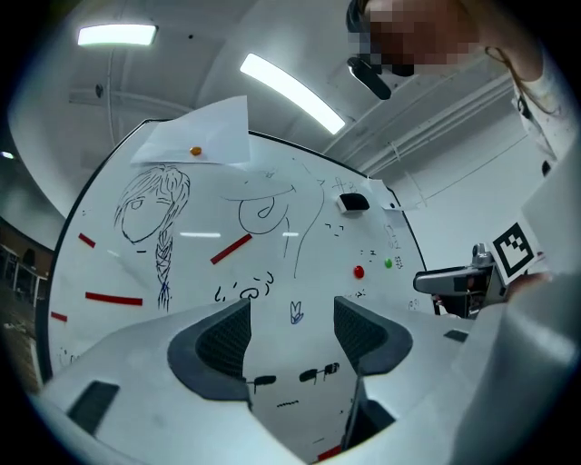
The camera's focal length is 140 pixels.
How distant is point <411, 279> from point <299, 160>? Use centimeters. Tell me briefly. Taking depth into account, point <299, 160> and point <411, 279> are 58.1 cm apart.
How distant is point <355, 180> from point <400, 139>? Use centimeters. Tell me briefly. Taking depth into account, point <400, 139> and point <355, 180> are 207.1 cm apart.
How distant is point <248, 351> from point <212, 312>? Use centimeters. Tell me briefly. Taking depth into account, point <212, 312> and point <248, 351> are 15.9 cm apart.
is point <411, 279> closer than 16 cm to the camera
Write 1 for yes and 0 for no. 0
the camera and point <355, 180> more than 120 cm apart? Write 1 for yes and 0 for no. 0
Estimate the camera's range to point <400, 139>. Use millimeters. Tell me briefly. The distance between the lens and point <400, 139> is 1517 mm.
